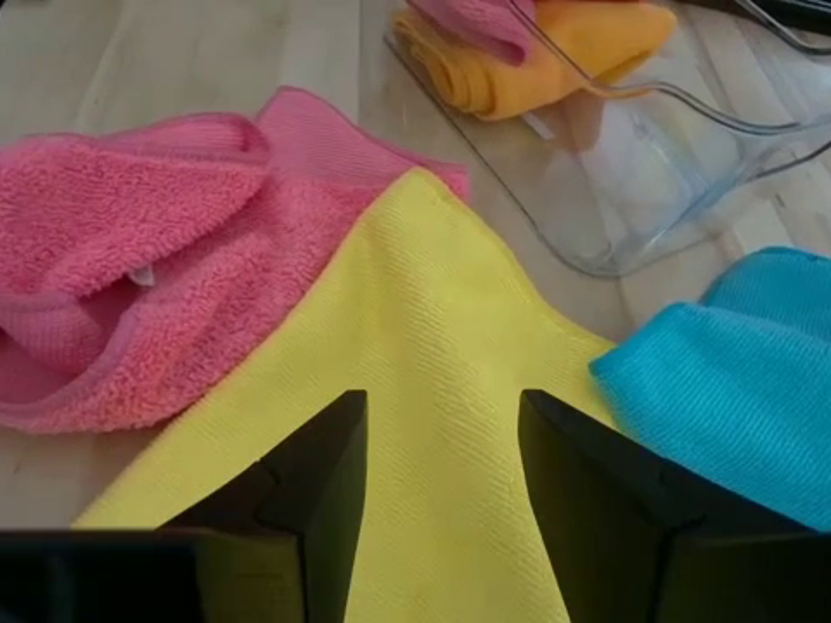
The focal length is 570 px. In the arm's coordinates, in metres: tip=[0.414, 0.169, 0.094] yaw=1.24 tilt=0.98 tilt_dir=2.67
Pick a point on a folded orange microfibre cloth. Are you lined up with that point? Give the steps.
Folded orange microfibre cloth: at (553, 51)
Spot straight below the gripper: (370, 533)
Gap right in the image ≈ 0.091 m
Gap up in the image ≈ 0.261 m
Image right, in the arm's axes = (cos(yaw), sin(yaw)) = (cos(1.24), sin(1.24)) = (0.325, 0.946)
Image up, in the arm's axes = (-sin(yaw), cos(yaw)) = (-0.946, 0.325)
Move = gap right × image right + gap up × image up = 0.091 × (0.325, 0.946) + 0.261 × (-0.946, 0.325) = (-0.217, 0.171) m
Goal = tip + move = (0.414, 0.169) + (-0.217, 0.171) = (0.197, 0.340) m
Length of the move = √((-0.217)² + 0.171²) = 0.276 m
Lined up (within 0.02 m)? 0.276 ≥ 0.02, so no
